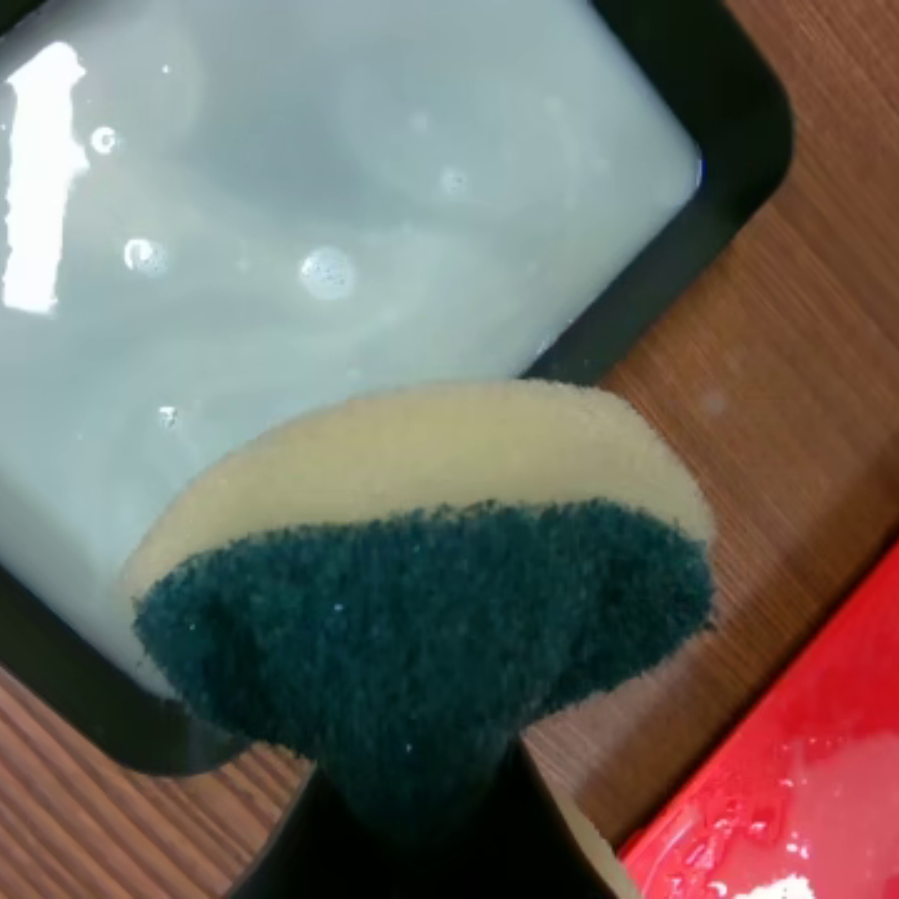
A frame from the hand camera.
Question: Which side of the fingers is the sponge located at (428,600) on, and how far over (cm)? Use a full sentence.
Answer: The lateral shift required before the jaws line up with the sponge located at (428,600) is 0.1 cm right.

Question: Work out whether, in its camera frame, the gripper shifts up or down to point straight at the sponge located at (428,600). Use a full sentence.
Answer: To be aimed dead at the sponge located at (428,600), I should move in my camera view up.

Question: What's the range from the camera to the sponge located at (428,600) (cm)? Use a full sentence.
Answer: The estimated depth of the sponge located at (428,600) from the camera is 6.6 cm.

